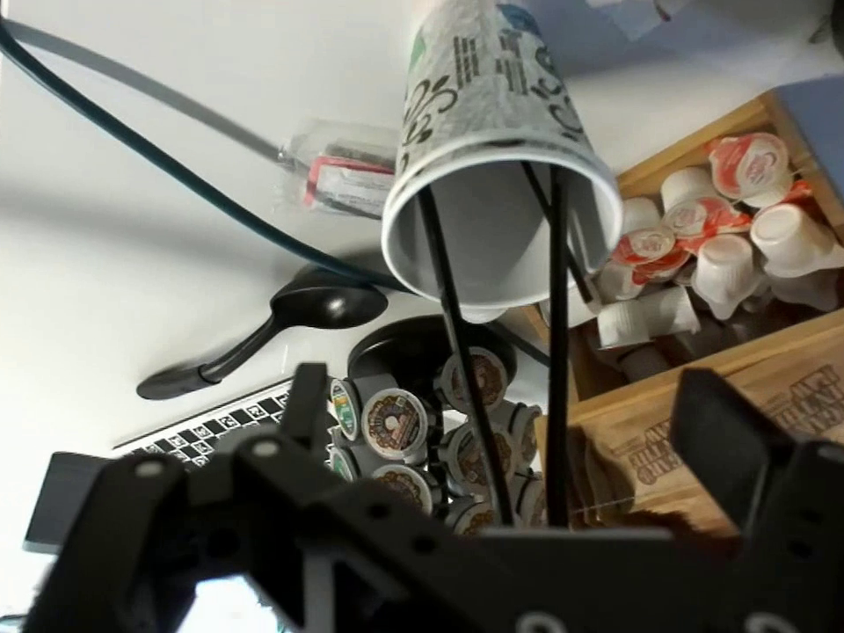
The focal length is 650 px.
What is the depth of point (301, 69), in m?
0.322
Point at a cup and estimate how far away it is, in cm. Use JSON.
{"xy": [481, 128], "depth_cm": 21.9}
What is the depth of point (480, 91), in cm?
23.5
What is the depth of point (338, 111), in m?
0.344
